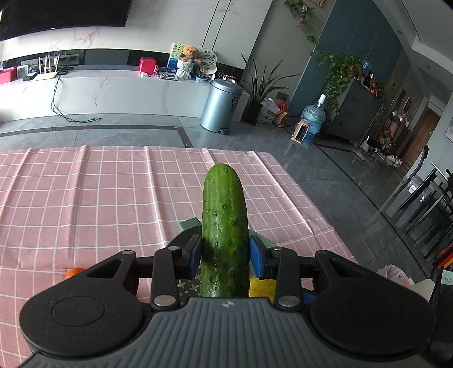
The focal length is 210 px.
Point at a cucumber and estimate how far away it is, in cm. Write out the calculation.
Location: (225, 215)
Edges: (202, 230), (248, 231)
Apparent size = sqrt((248 - 202)**2 + (231 - 230)**2) = 46 px
True size ~ 3.2 cm
Depth = focal length * true size / apparent size = 210 * 3.2 / 46 = 14.6 cm
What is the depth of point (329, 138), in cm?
285.6
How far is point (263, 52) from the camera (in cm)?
178.5
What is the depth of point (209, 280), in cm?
12.7
